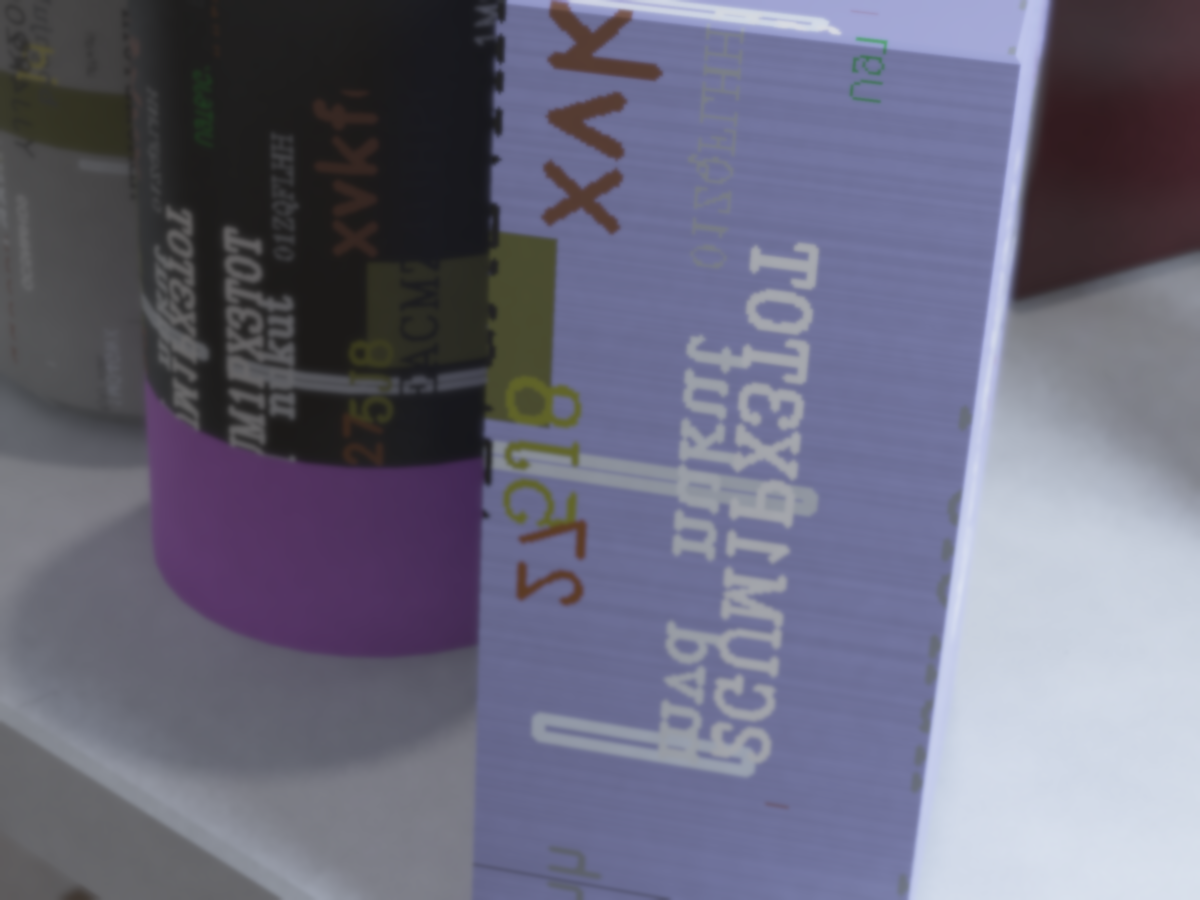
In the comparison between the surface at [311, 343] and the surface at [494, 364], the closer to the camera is the surface at [494, 364].
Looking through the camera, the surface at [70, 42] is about 0.488 m away.
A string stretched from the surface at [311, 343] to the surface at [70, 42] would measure 0.100 m.
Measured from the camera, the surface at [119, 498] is 0.507 m away.
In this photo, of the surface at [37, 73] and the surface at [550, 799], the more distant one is the surface at [37, 73].
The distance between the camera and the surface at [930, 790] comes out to 0.396 m.
